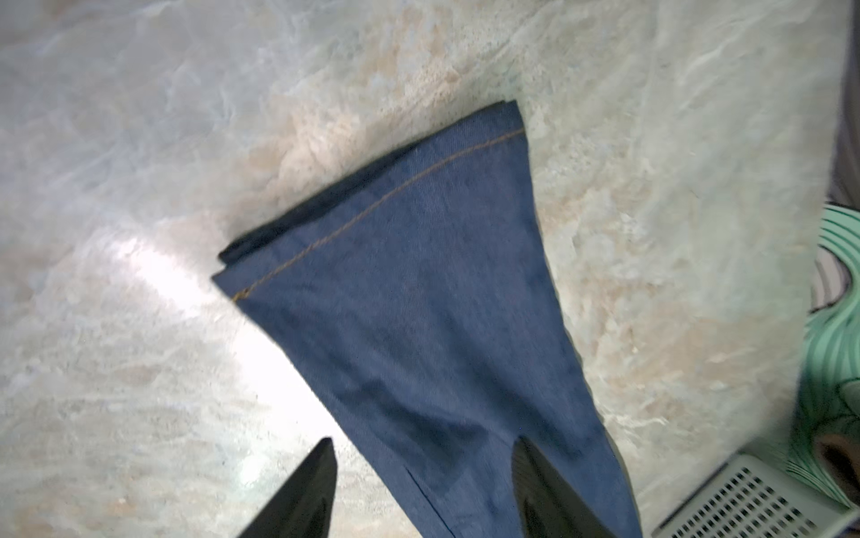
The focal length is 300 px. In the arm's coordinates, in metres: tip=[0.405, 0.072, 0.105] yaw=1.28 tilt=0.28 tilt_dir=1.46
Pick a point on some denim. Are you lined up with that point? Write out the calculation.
Denim: at (395, 283)
Where the gripper would land: (382, 301)
Error right in the picture ≈ 0.008 m
Error up in the picture ≈ 0.010 m
Picture right, in the arm's axes = (cos(yaw), sin(yaw)) = (cos(1.28), sin(1.28)) = (0.287, 0.958)
Picture up, in the arm's axes = (-sin(yaw), cos(yaw)) = (-0.958, 0.287)
Move = error right × picture right + error up × picture up = 0.008 × (0.287, 0.958) + 0.010 × (-0.958, 0.287) = (-0.007, 0.011) m
Target = tip + move = (0.405, 0.072) + (-0.007, 0.011) = (0.398, 0.083) m
Distance to move = √((-0.007)² + 0.011²) = 0.013 m
Lined up (within 0.02 m)? 0.013 < 0.02, so yes
